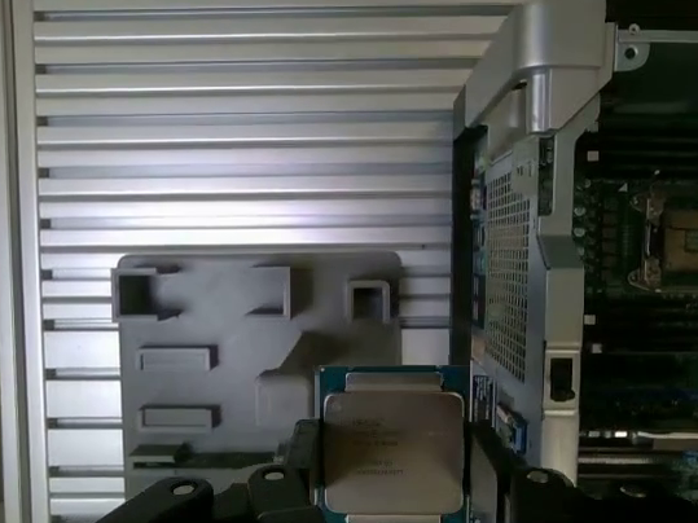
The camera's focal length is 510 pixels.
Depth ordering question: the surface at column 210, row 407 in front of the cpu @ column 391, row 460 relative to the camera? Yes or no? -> No.
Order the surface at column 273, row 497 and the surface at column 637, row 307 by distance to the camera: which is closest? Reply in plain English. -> Of the surface at column 273, row 497 and the surface at column 637, row 307, the shallower in depth is the surface at column 273, row 497.
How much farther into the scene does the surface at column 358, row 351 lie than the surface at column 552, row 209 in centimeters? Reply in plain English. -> Measured from the camera, the surface at column 358, row 351 sits behind the surface at column 552, row 209 by 15.0 cm.
